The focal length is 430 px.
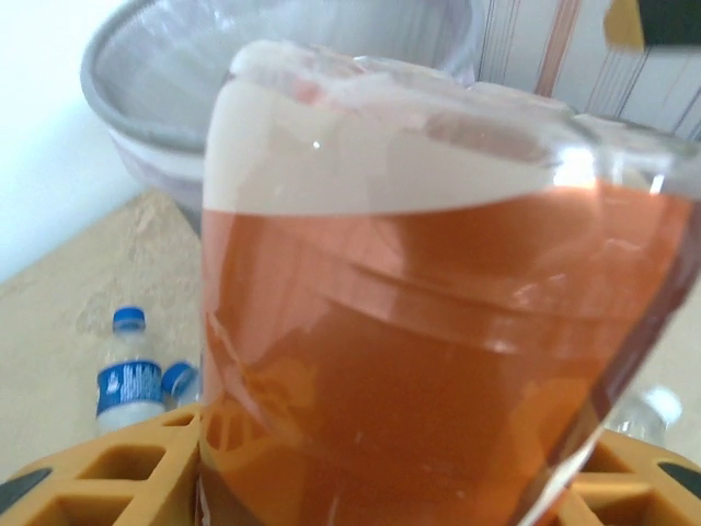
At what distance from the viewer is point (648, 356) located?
1.335 ft

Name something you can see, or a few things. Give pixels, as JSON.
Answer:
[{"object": "orange-brown bottle", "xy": [437, 363]}]

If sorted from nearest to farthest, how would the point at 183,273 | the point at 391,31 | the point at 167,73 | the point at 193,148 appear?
1. the point at 193,148
2. the point at 167,73
3. the point at 391,31
4. the point at 183,273

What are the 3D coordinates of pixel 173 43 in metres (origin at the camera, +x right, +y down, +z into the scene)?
(-0.142, -0.179, 0.349)

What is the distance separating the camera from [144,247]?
1.819 feet

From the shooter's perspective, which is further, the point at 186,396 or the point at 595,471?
the point at 186,396

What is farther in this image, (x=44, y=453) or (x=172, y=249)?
(x=172, y=249)

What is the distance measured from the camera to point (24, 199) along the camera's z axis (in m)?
0.532

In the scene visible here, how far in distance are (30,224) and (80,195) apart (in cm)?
7.0

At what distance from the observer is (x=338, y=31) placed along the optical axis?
15.57 inches

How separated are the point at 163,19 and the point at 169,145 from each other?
0.188 m

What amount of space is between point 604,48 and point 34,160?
763 millimetres

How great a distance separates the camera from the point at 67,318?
49.9cm

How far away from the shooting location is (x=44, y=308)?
0.510 metres

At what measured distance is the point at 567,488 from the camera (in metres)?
0.056

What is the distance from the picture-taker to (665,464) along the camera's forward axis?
2.41 inches

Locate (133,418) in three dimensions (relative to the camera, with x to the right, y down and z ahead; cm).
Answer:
(-18.6, 13.8, 36.9)

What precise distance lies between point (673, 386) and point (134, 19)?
0.553m
